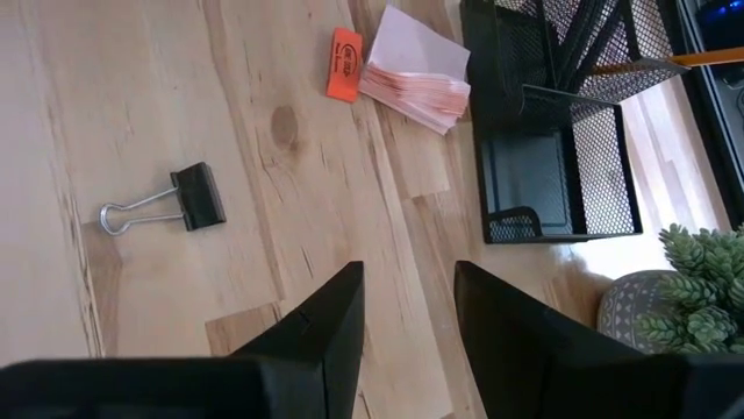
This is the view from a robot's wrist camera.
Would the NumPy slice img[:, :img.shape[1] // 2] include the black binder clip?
yes
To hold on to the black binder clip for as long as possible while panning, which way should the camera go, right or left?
left
